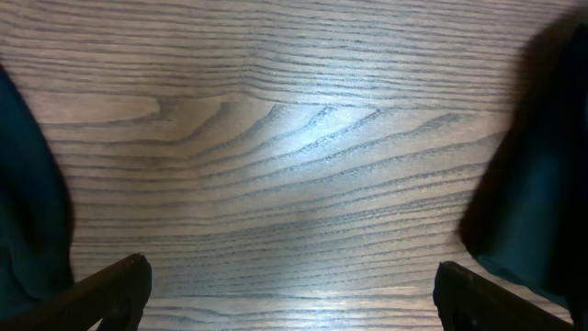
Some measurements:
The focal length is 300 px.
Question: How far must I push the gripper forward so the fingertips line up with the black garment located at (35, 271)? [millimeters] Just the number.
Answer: 41

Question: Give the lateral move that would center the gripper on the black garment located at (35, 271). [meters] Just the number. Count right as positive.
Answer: -0.13

